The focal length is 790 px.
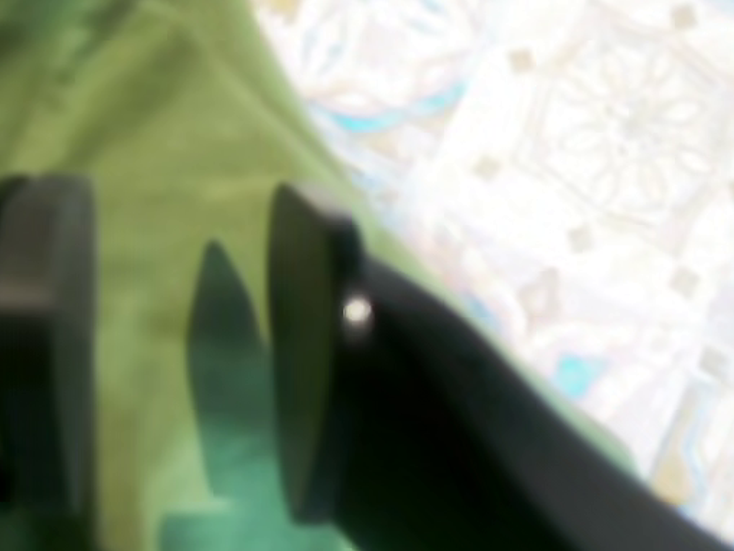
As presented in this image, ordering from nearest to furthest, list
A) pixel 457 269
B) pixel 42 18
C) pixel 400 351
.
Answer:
1. pixel 400 351
2. pixel 42 18
3. pixel 457 269

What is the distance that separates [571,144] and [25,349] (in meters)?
0.194

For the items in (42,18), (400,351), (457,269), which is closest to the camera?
(400,351)

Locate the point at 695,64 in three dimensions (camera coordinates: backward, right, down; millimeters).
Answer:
(-259, 91, -61)

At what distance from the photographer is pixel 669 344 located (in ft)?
0.817

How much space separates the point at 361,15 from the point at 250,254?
0.083 metres

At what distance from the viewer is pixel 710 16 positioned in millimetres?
262

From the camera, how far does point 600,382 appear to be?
0.790 ft

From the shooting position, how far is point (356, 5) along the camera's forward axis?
22.5 cm

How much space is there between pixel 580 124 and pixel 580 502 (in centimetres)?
19.3

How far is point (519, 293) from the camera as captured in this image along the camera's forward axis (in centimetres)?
23.5

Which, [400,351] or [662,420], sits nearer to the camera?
[400,351]

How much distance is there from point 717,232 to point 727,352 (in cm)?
3.4

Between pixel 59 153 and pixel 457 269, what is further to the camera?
pixel 457 269

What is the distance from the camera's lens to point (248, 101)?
0.623 feet

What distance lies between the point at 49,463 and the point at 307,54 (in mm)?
158

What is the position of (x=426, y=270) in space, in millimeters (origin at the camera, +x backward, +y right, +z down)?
(-225, 14, -1)

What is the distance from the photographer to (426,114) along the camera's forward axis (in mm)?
229

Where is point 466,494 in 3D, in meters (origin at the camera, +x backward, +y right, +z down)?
(-0.073, 0.008, 0.019)

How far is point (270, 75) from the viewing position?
205 mm

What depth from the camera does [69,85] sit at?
17.6cm

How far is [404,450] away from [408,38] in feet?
0.551

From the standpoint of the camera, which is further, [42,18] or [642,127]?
[642,127]
